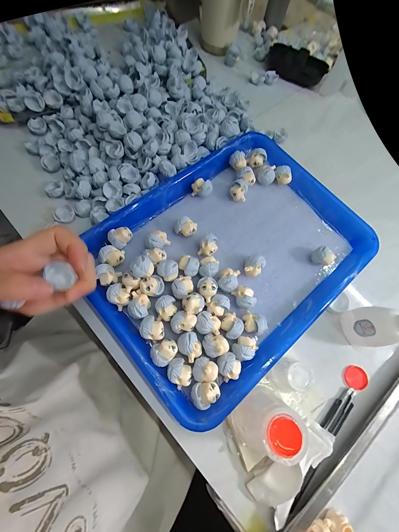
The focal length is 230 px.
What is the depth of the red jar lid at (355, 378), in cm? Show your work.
Endpoints: (342, 378), (368, 378)
True size ≈ 3.0 cm
Size in pixels = 368 − 342 = 26 px
Depth = focal length × true size / size in pixels = 230 × 3.0 / 26 = 26.5 cm
